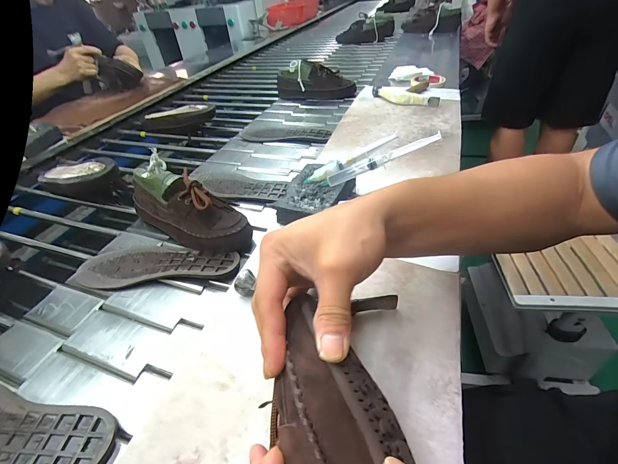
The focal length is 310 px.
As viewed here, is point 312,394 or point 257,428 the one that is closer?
point 312,394

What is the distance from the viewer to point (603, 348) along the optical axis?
0.74 m

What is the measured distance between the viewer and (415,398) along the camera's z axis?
261mm

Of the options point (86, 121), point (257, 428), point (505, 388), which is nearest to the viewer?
point (257, 428)

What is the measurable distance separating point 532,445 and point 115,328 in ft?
1.61

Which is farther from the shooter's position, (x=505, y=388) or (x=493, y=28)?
(x=493, y=28)

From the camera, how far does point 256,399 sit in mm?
270

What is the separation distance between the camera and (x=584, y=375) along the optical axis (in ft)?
2.69

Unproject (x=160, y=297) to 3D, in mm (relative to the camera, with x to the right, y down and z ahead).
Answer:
(-210, 92, 440)

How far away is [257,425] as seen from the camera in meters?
0.26

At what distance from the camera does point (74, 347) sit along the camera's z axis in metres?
0.39

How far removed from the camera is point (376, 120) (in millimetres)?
696

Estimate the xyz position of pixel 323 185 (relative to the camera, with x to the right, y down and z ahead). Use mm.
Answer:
(22, -67, 453)

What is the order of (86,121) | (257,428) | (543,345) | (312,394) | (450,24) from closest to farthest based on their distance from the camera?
(312,394) < (257,428) < (543,345) < (86,121) < (450,24)

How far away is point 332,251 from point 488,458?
0.982 feet

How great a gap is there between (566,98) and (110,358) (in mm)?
1588

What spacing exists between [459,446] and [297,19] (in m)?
2.48

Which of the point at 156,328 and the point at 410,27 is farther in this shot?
the point at 410,27

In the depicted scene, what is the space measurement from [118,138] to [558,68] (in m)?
1.47

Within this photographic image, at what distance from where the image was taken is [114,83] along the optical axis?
3.611 feet

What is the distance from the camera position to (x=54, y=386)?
35.0 centimetres

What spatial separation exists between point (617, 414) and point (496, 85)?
1190 mm

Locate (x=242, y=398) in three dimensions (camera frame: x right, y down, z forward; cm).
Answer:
(-5.8, 14.5, 27.2)
